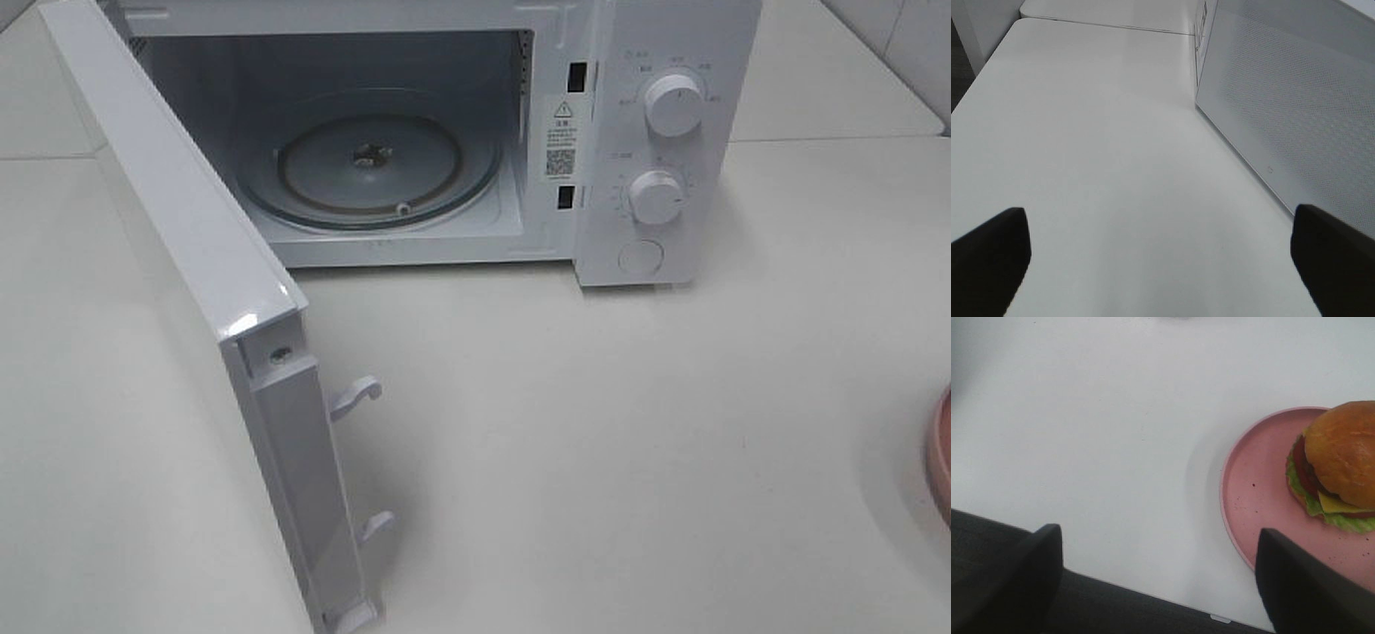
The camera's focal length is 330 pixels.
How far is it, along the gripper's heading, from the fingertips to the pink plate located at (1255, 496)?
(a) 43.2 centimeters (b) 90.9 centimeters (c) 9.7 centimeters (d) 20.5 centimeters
d
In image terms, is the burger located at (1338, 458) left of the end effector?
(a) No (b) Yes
a
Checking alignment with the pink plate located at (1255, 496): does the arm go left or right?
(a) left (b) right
b
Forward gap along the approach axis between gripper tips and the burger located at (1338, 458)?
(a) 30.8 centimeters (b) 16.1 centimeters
b
